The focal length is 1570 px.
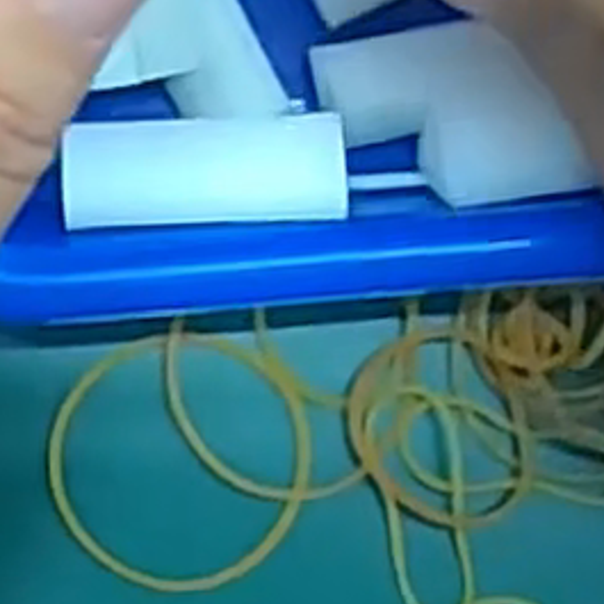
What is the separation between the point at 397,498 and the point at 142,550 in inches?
1.75

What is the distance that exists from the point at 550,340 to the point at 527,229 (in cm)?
3.0

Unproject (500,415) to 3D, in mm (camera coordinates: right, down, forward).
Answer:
(34, 20, 277)

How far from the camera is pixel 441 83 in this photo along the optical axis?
26.4cm

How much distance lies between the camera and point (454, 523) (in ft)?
0.898

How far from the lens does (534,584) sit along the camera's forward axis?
27.6 centimetres

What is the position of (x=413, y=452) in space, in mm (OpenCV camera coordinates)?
(19, 26, 275)

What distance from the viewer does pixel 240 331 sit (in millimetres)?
274

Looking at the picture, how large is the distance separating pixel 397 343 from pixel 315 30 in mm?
56

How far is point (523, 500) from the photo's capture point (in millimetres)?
277

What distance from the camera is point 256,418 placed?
0.271m

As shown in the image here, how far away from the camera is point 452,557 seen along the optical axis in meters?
0.273

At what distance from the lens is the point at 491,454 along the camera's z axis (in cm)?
27.6

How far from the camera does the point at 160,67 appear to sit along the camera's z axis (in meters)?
0.254

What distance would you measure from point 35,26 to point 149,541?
145 millimetres

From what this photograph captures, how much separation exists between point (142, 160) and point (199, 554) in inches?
2.68

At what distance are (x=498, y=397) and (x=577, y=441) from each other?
16 millimetres

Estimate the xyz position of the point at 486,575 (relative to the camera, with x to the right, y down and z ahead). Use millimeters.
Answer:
(31, 47, 274)
